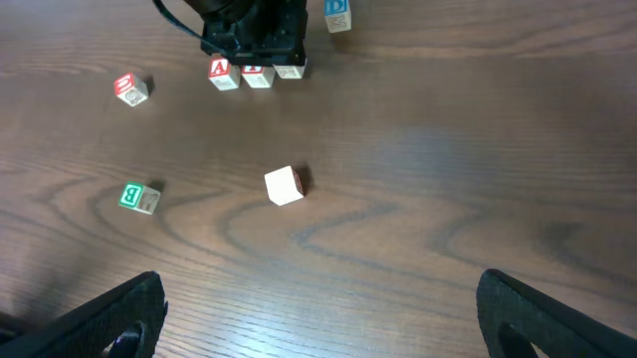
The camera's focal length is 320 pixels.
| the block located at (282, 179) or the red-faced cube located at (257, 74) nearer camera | the block |
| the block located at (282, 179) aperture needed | 0.03 m |
